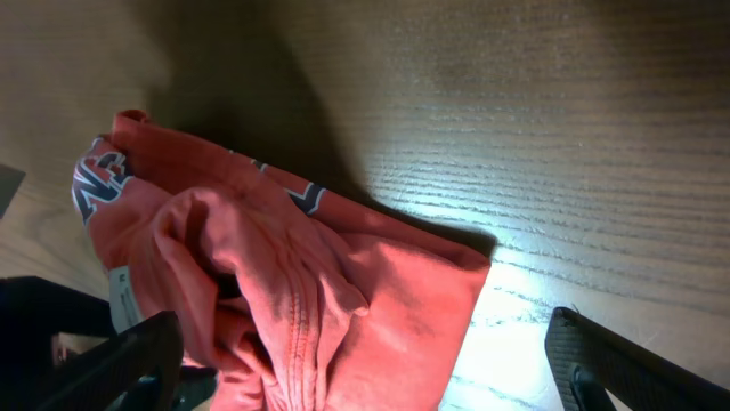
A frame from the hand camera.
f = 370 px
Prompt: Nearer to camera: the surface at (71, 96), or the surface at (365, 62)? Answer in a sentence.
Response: Pretty sure it's the surface at (365, 62).

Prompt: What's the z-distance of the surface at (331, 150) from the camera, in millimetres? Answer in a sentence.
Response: It's 204 millimeters away.

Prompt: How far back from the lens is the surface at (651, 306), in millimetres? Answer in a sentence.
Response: The depth is 159 millimeters.

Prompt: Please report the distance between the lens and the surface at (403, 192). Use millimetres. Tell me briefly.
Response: 193 millimeters.

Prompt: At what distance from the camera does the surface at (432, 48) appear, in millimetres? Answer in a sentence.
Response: The surface at (432, 48) sits about 166 millimeters away.

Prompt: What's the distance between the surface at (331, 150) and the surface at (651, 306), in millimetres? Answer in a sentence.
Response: I'd say 167 millimeters.

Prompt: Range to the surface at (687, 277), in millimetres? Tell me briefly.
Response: About 150 millimeters.

